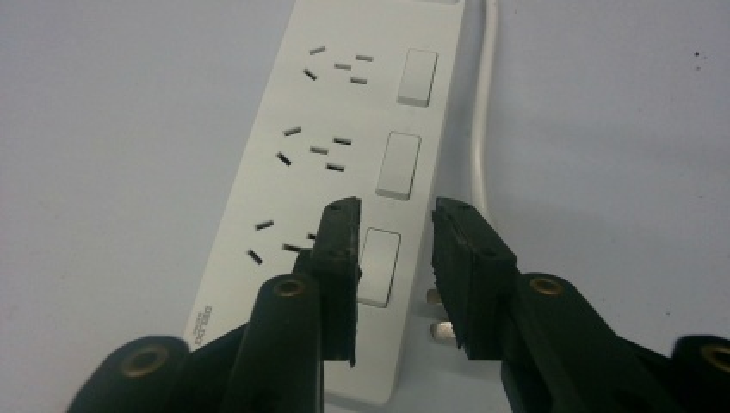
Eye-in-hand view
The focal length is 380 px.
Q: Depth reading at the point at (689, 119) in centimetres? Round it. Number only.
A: 18
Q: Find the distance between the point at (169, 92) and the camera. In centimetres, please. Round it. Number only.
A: 21
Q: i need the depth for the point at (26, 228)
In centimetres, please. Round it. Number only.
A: 19
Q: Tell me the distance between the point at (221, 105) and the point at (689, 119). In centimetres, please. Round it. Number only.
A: 24
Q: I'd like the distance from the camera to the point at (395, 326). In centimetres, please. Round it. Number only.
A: 14
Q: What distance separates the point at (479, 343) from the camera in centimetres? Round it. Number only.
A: 8
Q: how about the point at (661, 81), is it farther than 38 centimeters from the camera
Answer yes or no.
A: no
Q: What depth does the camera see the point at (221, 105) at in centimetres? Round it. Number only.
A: 20
